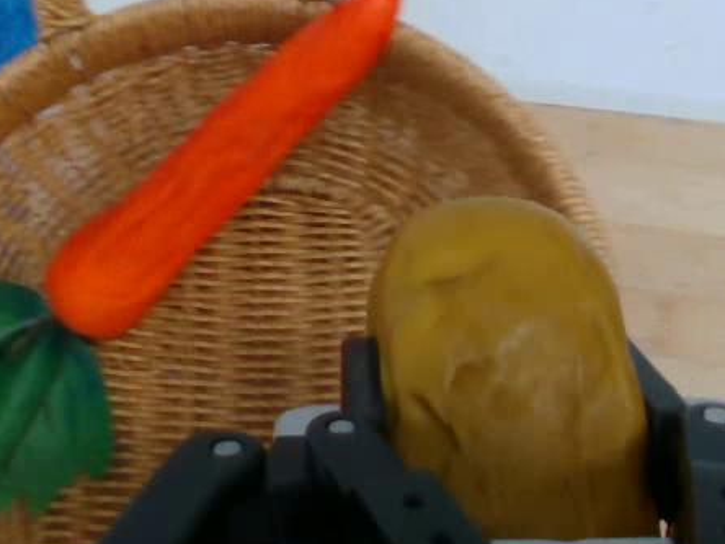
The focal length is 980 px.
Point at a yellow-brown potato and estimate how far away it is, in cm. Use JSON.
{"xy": [510, 360], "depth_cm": 15.6}
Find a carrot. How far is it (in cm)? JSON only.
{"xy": [219, 162], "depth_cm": 33.4}
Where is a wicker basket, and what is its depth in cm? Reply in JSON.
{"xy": [275, 260], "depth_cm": 38.2}
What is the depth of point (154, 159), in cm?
40.2
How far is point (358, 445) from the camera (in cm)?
13.9
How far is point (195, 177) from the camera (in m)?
0.34
